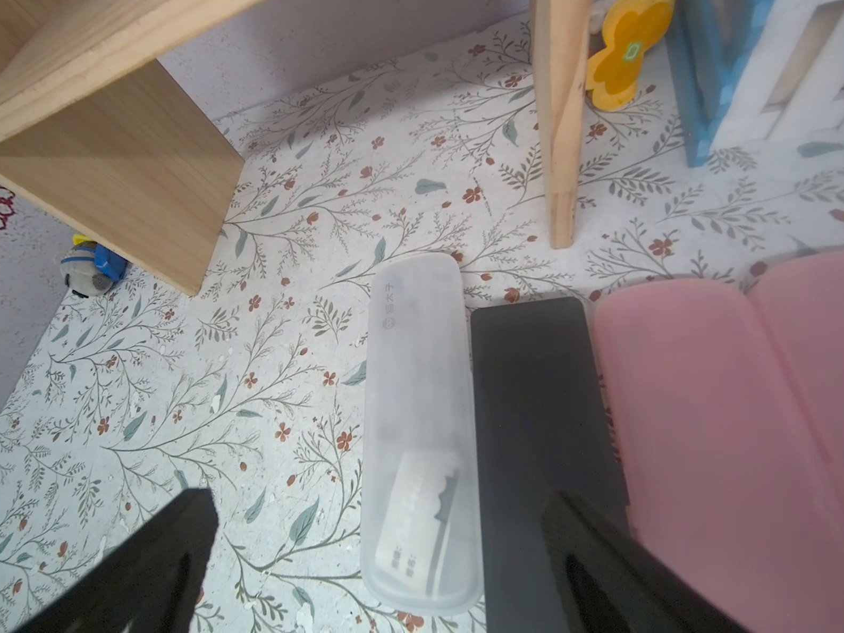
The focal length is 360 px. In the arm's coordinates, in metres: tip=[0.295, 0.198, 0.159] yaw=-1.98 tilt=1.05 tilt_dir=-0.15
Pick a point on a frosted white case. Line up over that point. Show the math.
Frosted white case: pixel (420, 477)
Going straight down, the gripper lands at: (480, 523)
Offset right in the picture ≈ -0.036 m
Offset up in the picture ≈ 0.025 m
Picture right, in the arm's axes = (cos(yaw), sin(yaw)) = (cos(-1.98), sin(-1.98)) = (-0.398, -0.917)
Picture up, in the arm's axes = (-sin(yaw), cos(yaw)) = (0.917, -0.398)
Move = offset right × picture right + offset up × picture up = -0.036 × (-0.398, -0.917) + 0.025 × (0.917, -0.398) = (0.037, 0.023) m
New position = tip + move = (0.295, 0.198) + (0.037, 0.023) = (0.332, 0.221) m
Length of the move = √(0.037² + 0.023²) = 0.044 m
Lined up before the move (within 0.02 m)? 0.044 ≥ 0.02, so no
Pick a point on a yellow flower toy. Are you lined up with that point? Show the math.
Yellow flower toy: pixel (636, 23)
Going straight down, the gripper lands at: (480, 523)
Offset right in the picture ≈ 0.161 m
Offset up in the picture ≈ 0.291 m
Picture right, in the arm's axes = (cos(yaw), sin(yaw)) = (cos(-1.98), sin(-1.98)) = (-0.398, -0.917)
Picture up, in the arm's axes = (-sin(yaw), cos(yaw)) = (0.917, -0.398)
Move = offset right × picture right + offset up × picture up = 0.161 × (-0.398, -0.917) + 0.291 × (0.917, -0.398) = (0.203, -0.263) m
New position = tip + move = (0.295, 0.198) + (0.203, -0.263) = (0.498, -0.065) m
Length of the move = √(0.203² + (-0.263)²) = 0.332 m
Lined up (within 0.02 m)? 0.332 ≥ 0.02, so no
